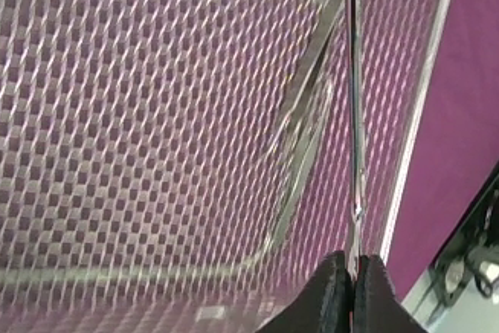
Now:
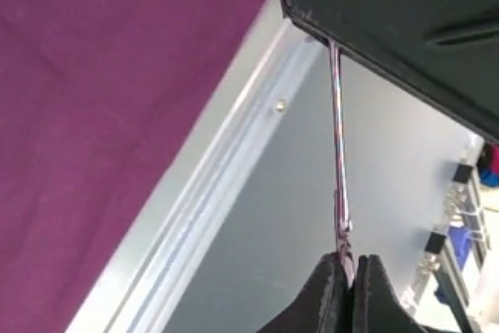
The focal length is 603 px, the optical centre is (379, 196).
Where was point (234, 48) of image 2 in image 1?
out of view
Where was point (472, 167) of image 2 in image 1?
out of view
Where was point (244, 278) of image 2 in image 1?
out of view
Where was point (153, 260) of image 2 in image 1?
out of view
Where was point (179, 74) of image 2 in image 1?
out of view
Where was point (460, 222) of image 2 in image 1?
out of view
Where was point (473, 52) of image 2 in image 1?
out of view
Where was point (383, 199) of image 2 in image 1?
out of view
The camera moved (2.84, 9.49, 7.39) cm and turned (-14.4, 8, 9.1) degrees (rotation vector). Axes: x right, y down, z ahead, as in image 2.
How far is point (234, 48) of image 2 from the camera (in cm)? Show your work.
In image 1: out of view, so can't triangulate
Estimated depth ≈ 38.3 cm
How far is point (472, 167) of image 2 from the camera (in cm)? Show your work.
In image 1: out of view, so can't triangulate
Estimated depth ≈ 89.3 cm
